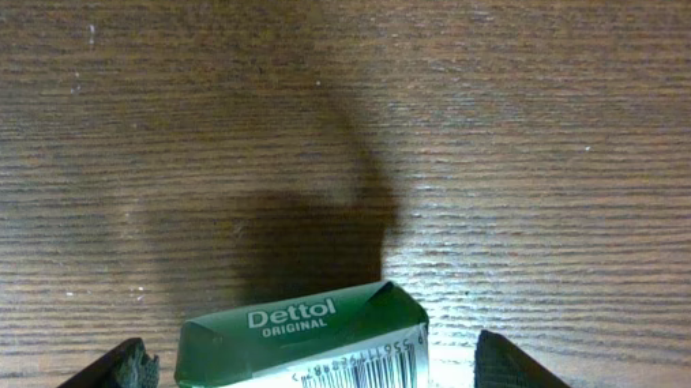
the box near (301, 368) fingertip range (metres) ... 0.007
